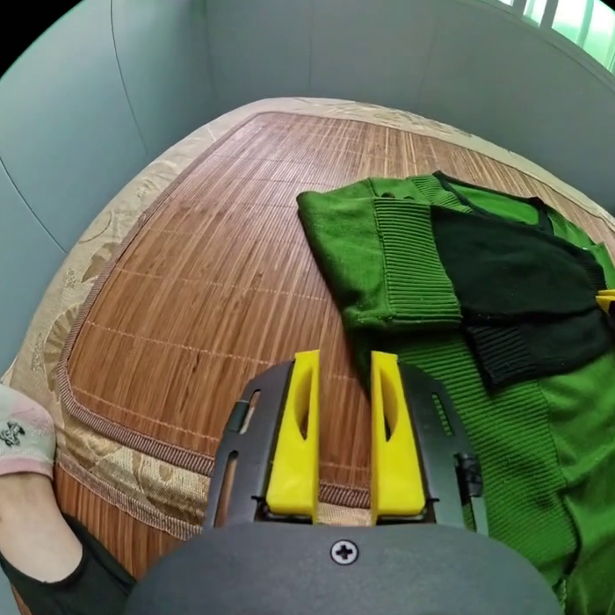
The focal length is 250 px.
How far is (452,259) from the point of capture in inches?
9.22

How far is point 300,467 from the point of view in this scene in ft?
0.207

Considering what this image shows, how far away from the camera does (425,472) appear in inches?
2.21

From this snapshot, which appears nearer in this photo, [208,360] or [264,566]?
[264,566]

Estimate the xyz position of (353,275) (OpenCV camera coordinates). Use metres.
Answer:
(0.039, -0.029, 0.213)

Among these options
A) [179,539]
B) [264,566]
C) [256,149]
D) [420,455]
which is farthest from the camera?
[256,149]

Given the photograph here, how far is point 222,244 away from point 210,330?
0.105 meters

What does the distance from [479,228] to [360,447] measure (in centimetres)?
29.5

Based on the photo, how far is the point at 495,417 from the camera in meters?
0.149

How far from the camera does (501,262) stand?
23.6 centimetres

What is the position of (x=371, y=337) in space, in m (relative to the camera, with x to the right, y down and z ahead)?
(0.050, 0.023, 0.188)

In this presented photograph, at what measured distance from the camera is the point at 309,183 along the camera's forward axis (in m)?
0.328

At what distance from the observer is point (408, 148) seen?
0.419m

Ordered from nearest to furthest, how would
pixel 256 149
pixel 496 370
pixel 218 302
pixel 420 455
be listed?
pixel 420 455, pixel 496 370, pixel 218 302, pixel 256 149

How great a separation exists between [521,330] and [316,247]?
0.225m

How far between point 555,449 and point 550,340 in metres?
0.117

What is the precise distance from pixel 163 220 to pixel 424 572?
1.243ft

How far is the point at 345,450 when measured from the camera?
0.152 m

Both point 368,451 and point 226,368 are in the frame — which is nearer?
point 368,451

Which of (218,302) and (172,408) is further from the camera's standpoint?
(218,302)

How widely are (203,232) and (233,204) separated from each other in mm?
57

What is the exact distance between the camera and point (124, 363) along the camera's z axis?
194mm

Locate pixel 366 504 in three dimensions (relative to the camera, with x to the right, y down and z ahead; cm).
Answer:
(3.7, 13.3, 12.9)
